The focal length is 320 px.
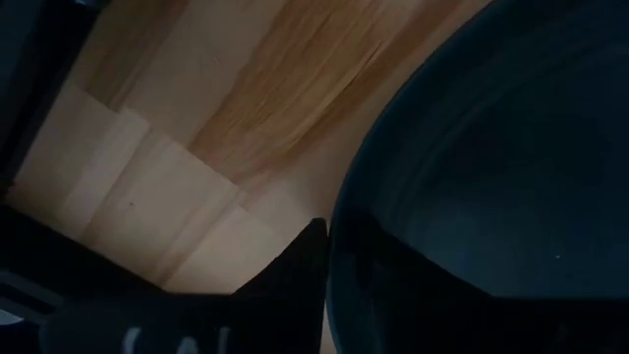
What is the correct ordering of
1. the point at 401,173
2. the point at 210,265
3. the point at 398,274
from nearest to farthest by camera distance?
the point at 398,274, the point at 401,173, the point at 210,265

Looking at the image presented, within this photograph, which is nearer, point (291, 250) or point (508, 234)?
point (291, 250)

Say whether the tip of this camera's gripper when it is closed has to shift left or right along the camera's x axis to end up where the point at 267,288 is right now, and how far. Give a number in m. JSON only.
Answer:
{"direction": "left", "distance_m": 0.020}

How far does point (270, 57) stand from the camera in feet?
0.28

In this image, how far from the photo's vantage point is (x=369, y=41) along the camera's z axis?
8.4 cm

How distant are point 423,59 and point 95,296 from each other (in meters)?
0.13

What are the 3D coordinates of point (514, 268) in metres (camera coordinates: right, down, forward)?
(0.071, 0.032, 0.113)

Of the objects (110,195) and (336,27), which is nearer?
(336,27)

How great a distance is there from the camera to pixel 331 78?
89 millimetres

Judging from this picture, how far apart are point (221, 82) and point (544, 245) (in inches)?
4.69

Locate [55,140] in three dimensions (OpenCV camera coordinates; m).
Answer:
(-0.080, -0.012, 0.096)

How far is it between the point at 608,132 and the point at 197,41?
12.0 cm

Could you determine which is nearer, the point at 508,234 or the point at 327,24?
the point at 327,24

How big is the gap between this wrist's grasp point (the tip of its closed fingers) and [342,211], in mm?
13

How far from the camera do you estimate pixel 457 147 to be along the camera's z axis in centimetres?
9.5

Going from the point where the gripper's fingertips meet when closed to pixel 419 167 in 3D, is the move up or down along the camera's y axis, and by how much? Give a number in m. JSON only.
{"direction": "up", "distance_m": 0.023}

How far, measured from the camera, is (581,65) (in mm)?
84

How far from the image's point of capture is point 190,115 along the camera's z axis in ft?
0.30

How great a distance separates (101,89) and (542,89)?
123 millimetres

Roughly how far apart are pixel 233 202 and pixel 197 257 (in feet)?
0.10

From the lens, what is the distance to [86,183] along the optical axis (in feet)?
0.34

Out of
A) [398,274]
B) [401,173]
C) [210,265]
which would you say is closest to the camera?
[398,274]

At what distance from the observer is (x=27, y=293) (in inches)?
4.11

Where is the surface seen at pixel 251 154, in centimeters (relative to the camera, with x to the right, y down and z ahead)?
(-2.0, -0.8, 9.9)

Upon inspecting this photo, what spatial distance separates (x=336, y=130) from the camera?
9.6 cm

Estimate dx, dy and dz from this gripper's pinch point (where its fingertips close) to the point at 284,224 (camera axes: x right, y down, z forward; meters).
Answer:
(-0.021, -0.003, 0.002)

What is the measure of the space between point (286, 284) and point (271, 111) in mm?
51
